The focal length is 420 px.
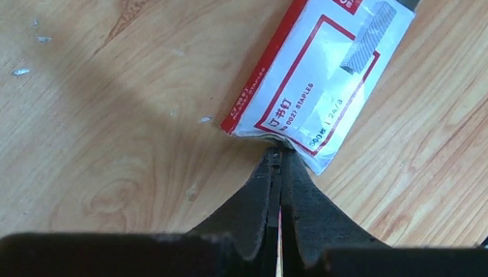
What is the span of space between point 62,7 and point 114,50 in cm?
1.7

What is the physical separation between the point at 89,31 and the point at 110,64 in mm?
11

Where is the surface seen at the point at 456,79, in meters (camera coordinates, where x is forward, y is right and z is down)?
(0.168, 0.090, -0.025)

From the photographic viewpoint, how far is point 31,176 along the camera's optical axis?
131mm

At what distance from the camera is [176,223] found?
0.498 feet

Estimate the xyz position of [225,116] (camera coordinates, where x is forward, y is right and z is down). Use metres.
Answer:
(0.143, -0.006, -0.008)

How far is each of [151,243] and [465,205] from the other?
0.655ft

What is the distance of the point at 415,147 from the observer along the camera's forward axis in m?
0.17

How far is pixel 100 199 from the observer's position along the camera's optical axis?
0.461 ft

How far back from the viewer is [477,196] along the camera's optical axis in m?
0.20

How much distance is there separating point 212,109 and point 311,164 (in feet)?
0.13

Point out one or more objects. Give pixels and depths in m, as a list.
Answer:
- box [330, 56]: 0.132 m

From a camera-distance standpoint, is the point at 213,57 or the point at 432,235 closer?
the point at 213,57

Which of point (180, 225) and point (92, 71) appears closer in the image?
point (92, 71)

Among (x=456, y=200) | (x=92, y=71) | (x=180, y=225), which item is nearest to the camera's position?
(x=92, y=71)

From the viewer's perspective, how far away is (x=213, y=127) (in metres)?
0.14

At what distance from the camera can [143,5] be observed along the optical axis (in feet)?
0.40

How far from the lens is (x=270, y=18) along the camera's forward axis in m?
0.14
